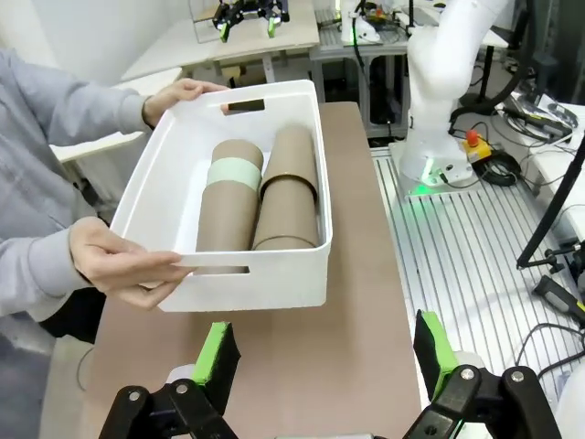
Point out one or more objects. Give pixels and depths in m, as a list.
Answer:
- mint green cup (230, 175): 0.456 m

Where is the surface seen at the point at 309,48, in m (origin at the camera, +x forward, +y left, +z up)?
(1.766, -0.094, 1.041)

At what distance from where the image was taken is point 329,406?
0.452m

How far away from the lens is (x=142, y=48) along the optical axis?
2314 millimetres

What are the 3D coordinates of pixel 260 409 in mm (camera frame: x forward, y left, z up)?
(462, 51, -287)

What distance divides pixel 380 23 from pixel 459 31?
1.684 metres

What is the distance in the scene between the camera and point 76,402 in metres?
1.306

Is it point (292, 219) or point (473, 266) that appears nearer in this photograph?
point (292, 219)

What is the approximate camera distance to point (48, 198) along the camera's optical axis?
1.802 feet

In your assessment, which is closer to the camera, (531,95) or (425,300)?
(425,300)

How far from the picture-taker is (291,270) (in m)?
0.338

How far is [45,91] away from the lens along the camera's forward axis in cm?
48.3

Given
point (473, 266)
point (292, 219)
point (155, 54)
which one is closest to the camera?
point (292, 219)

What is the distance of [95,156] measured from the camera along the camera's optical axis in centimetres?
195.8

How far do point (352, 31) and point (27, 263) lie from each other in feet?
6.307

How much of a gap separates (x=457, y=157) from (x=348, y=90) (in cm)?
187.1

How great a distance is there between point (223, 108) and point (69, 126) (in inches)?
12.66

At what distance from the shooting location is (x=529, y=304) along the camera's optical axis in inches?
24.51
